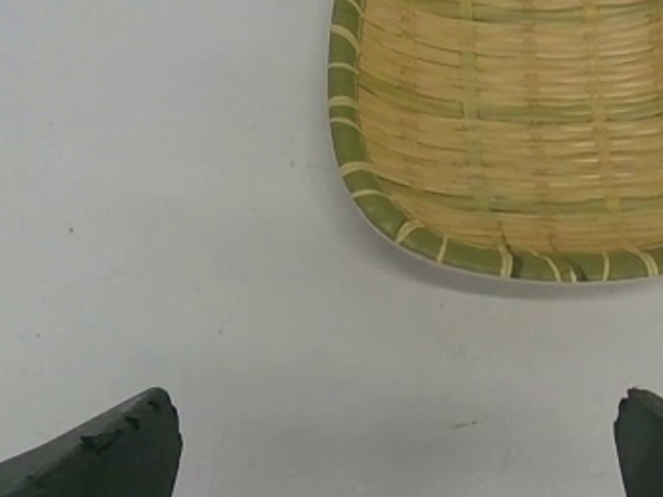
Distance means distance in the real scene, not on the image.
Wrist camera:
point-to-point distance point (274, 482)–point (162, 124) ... 14.8 cm
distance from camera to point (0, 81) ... 32.0 cm
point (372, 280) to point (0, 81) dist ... 17.0 cm
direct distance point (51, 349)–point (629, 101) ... 24.4 cm
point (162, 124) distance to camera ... 31.2 cm
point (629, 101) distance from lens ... 30.2 cm
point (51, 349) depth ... 27.9 cm
